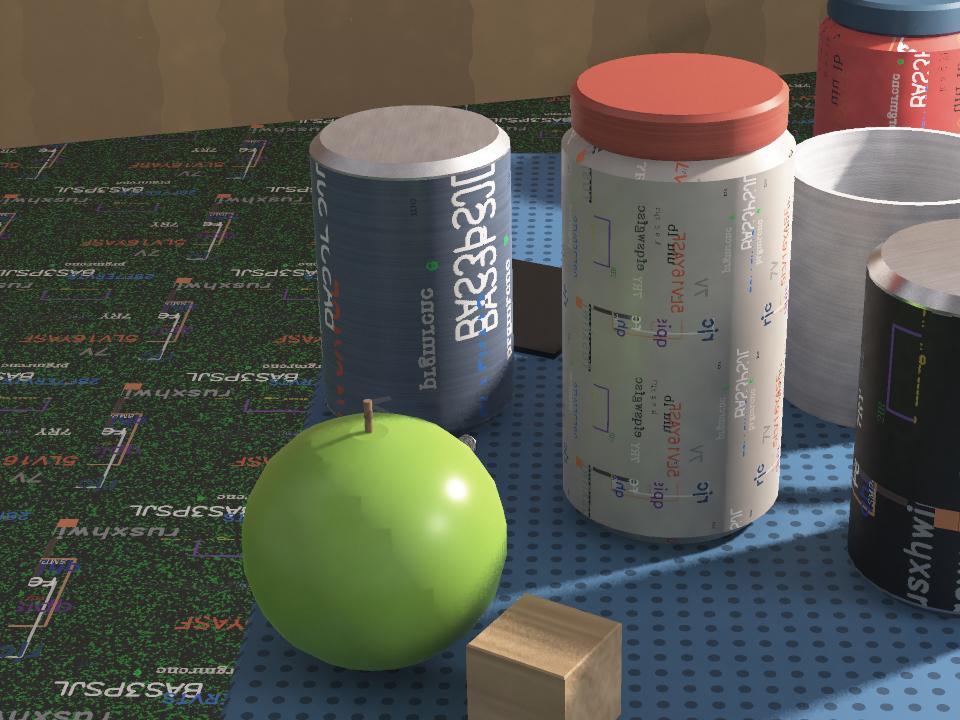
How much is the distance from the can located at (415,264) to the jar located at (675,294)? I need it in m. 0.120 m
How much is the distance from the block located at (545,665) to the point at (531,574)? I need it in m. 0.106 m
How much is the distance from the point at (926,212) to the point at (729,482)? I need it in m. 0.128 m
How much is the distance from the point at (679,455) to the point at (276,617)? I need it in m. 0.148 m
How much is the distance from the point at (666,434) to the point at (937,477)? I need it in m. 0.090 m
I'd like the distance from the camera to the point at (666,434). I need it in m. 0.636 m
Could you check if the point at (531,574) is closer to the camera than 0.32 m? (yes/no) no
Quick one: depth of the block located at (545,665)? I need it in m. 0.540 m
